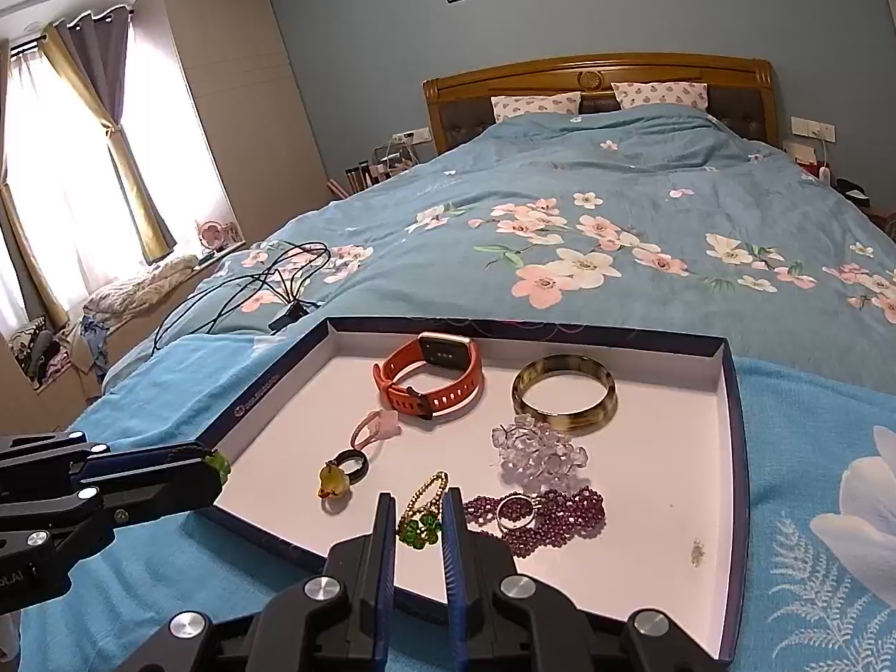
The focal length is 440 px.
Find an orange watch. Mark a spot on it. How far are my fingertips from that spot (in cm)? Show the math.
Where the fingertips would meet: at (418, 519), depth ~ 12.9 cm
Orange watch: at (446, 351), depth ~ 29.0 cm
Ahead = object depth - fingertip depth = 29.0 - 12.9 = 16.1 cm
Right of the fingertips ~ 2.0 cm
Down from the fingertips ~ -6.8 cm
Total distance = sqrt(ahead**2 + right**2 + down**2) = sqrt(16.1**2 + 2.0**2 + (-6.8)**2) = 17.6 cm
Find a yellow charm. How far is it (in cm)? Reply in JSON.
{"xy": [332, 479], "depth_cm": 22.9}
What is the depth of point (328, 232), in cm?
110.7
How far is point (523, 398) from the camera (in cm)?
25.6
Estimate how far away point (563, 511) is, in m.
0.186
